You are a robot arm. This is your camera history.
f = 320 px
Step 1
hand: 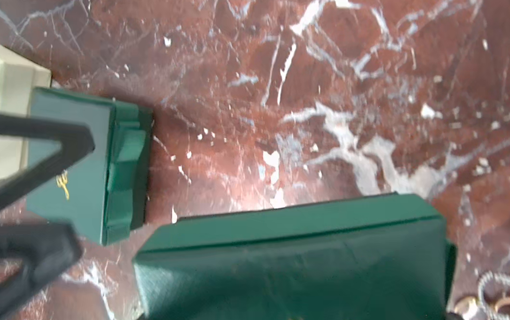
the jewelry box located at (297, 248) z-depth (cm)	8.6
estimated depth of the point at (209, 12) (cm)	20.8
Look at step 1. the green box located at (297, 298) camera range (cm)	8.7
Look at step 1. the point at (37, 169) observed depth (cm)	19.2
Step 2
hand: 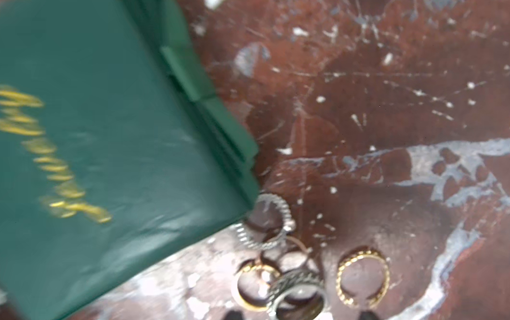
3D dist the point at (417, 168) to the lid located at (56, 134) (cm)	11.6
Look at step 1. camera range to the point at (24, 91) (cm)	28.2
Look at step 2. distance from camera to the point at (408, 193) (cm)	11.4
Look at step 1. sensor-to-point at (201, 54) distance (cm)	21.5
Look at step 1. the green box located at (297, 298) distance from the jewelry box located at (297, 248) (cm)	1.2
